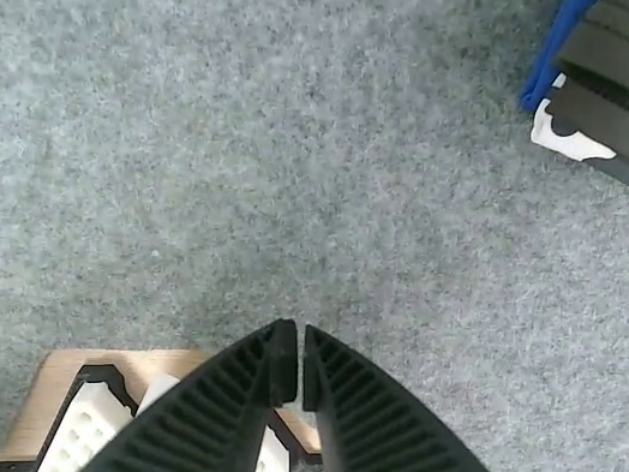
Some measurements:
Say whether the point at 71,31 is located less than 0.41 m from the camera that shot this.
Yes

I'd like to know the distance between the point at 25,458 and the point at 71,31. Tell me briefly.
0.194 m or so.

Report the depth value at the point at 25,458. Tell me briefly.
0.258 m, roughly.

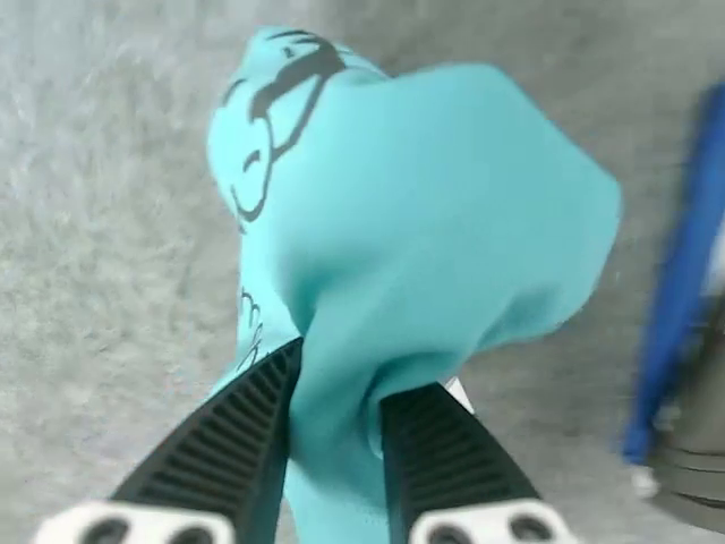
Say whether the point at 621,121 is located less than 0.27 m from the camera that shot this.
Yes

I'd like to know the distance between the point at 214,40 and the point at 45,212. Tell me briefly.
0.110 m or so.

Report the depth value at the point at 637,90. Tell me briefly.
0.208 m, roughly.

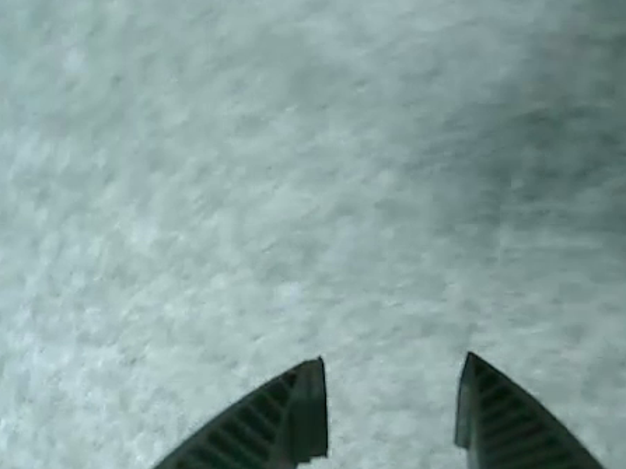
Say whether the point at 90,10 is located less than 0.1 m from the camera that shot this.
No

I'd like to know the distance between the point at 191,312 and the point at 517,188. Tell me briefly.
0.113 m or so.

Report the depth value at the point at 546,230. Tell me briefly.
0.190 m, roughly.

